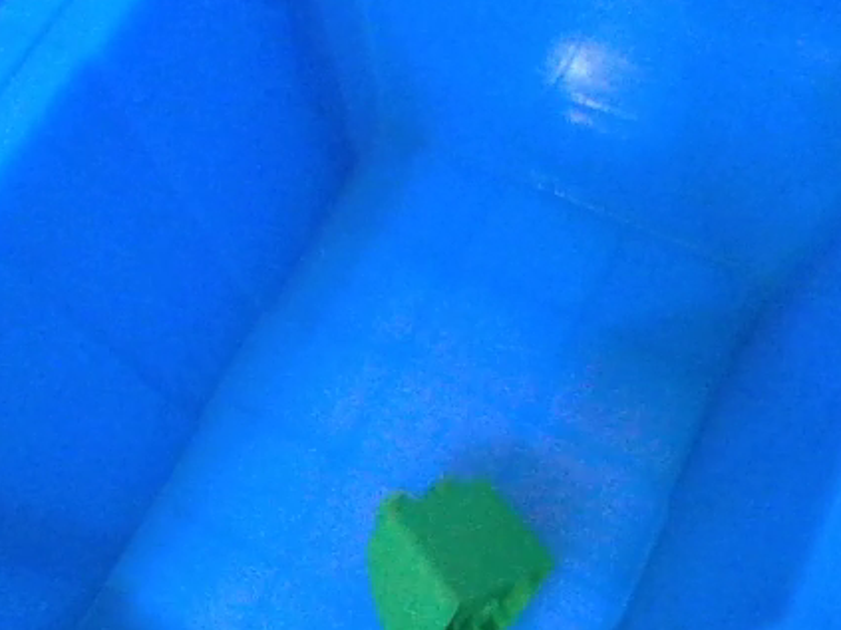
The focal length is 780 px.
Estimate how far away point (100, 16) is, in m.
0.137
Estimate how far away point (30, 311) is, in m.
0.146
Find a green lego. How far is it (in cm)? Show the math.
Pixel: (460, 563)
Edges: (375, 600), (524, 524)
Size in pixels = √((524 − 375)² + (600 − 524)²) = 167 px
Real size ≈ 4.0 cm
Distance from the camera = focal length × real size / size in pixels = 780 × 4.0 / 167 = 18.7 cm
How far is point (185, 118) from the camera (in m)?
0.165
